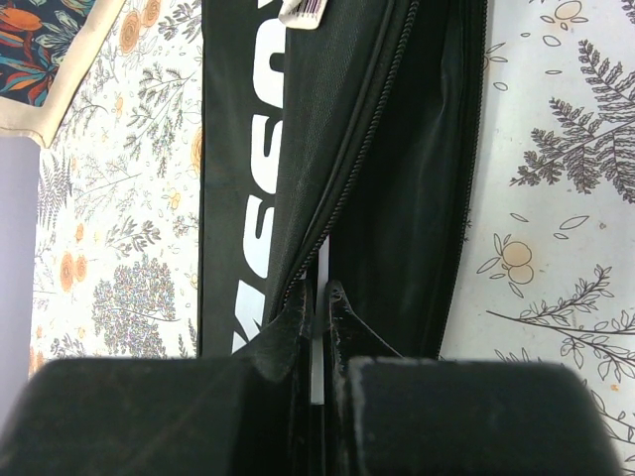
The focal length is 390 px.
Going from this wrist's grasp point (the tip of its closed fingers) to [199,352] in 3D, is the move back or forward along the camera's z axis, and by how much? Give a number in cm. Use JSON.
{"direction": "forward", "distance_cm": 12.1}

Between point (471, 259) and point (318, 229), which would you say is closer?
point (318, 229)

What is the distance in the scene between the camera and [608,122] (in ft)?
0.432

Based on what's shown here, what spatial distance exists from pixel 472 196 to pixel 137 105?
0.308 m

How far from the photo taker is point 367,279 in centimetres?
17.3

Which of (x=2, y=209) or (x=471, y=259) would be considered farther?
(x=2, y=209)

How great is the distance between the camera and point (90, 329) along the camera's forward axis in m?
0.387

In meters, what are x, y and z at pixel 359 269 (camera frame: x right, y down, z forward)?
(0.017, 0.012, 0.173)

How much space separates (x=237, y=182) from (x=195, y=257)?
7.5 cm

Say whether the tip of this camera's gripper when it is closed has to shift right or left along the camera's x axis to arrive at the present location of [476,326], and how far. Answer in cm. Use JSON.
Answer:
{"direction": "right", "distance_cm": 6.4}

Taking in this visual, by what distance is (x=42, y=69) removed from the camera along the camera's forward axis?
0.413 meters

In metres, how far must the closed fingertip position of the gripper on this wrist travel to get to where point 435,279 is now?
0.052

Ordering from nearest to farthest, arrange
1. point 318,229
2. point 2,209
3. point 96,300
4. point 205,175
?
point 318,229, point 205,175, point 96,300, point 2,209

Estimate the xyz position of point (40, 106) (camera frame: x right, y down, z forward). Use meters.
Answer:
(-0.327, -0.158, 0.446)

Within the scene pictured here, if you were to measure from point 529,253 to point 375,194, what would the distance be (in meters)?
0.065

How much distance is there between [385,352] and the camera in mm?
82

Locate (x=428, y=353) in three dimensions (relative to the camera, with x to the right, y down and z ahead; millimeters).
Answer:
(45, 47, 165)

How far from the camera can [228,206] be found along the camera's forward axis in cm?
24.0

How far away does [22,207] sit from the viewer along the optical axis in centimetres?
53.8

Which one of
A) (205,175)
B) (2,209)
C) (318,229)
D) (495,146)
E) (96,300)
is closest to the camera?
(318,229)

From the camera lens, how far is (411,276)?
0.167 metres

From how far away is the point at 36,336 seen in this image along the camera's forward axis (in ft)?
1.617

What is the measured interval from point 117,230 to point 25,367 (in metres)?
0.359

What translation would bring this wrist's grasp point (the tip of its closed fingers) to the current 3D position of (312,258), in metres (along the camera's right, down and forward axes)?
(-0.001, -0.014, -0.020)

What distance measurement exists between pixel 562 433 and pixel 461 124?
5.86 inches

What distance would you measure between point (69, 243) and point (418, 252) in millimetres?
417
